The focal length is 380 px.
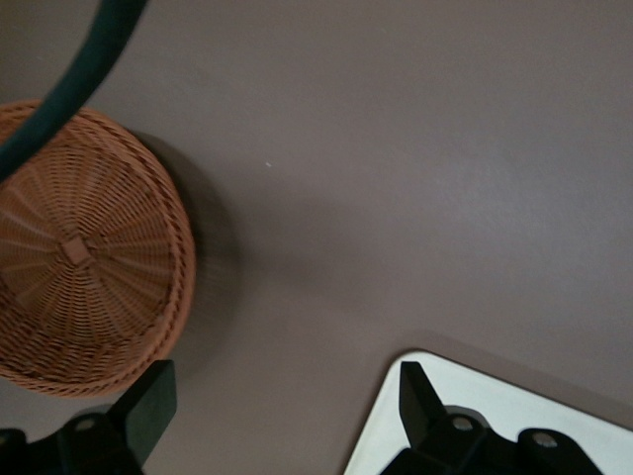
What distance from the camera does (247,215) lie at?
15.45 inches

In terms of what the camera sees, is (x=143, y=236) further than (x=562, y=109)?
Yes

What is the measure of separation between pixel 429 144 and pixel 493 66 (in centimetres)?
8.7

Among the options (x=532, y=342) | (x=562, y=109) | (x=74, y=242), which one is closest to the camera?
(x=562, y=109)

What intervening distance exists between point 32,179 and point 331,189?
1.039 ft

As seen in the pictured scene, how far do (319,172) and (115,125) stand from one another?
0.620 feet

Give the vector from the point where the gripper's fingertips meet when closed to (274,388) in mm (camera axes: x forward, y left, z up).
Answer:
(255, 37, -107)

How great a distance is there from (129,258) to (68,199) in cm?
8.8

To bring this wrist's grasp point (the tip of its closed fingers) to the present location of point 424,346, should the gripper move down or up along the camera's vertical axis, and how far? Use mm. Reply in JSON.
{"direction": "down", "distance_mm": 54}

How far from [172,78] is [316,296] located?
263 millimetres

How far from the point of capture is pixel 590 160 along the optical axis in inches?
13.59

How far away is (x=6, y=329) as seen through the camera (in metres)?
0.415

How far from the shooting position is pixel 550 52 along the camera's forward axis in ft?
1.105

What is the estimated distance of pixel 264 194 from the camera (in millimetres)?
387

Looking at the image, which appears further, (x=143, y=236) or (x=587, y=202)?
(x=143, y=236)

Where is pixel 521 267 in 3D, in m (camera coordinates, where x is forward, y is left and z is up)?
(0.366, -0.194, -0.024)

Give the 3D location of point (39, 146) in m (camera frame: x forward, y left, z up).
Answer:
(0.186, 0.137, 0.047)

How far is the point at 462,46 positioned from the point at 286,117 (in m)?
0.173

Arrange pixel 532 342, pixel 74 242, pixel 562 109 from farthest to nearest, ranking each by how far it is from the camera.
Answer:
pixel 74 242 > pixel 532 342 > pixel 562 109

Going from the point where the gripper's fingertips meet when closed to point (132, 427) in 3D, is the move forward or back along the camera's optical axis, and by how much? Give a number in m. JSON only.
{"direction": "back", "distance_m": 0.049}

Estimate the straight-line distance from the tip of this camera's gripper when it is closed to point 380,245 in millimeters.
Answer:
234

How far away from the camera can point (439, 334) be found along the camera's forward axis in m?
0.386

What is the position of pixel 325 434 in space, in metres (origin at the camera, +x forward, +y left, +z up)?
(0.419, -0.007, -0.211)

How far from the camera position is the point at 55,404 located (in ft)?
1.498

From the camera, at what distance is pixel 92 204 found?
396mm

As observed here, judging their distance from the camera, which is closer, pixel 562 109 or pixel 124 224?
pixel 562 109

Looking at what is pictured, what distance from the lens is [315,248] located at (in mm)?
389
